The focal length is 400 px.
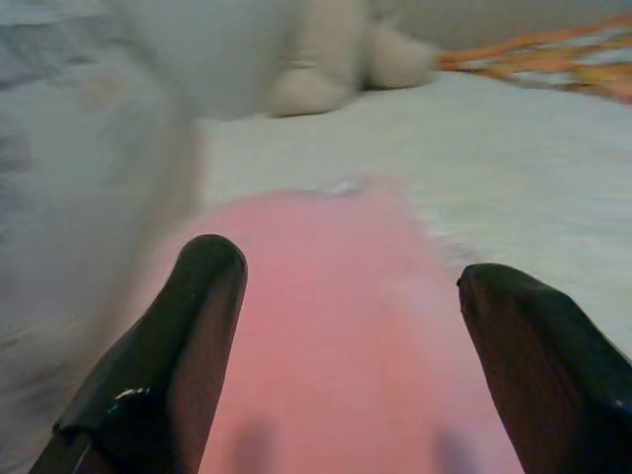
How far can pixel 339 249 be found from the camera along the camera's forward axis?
0.840 feet

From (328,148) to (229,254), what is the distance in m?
0.790

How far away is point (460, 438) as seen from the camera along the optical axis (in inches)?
5.68

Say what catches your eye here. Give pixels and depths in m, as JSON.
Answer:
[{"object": "pillow", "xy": [335, 327], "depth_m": 0.193}]

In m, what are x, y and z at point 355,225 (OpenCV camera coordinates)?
(0.026, -0.008, 0.283)

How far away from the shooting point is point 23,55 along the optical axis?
42.9 cm

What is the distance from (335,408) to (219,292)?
97 millimetres

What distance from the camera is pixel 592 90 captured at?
0.903 m

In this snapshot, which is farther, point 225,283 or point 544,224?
point 544,224

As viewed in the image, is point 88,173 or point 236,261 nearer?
point 236,261

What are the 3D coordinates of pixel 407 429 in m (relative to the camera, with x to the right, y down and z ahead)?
(0.033, 0.071, 0.148)

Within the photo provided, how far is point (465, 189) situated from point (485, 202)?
0.173 feet

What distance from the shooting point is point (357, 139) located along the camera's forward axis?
0.872 meters

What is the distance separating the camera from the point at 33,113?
15.40 inches

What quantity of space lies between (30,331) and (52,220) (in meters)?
0.116

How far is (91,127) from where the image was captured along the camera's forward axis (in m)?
0.504

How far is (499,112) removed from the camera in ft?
2.925

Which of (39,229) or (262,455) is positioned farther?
(39,229)
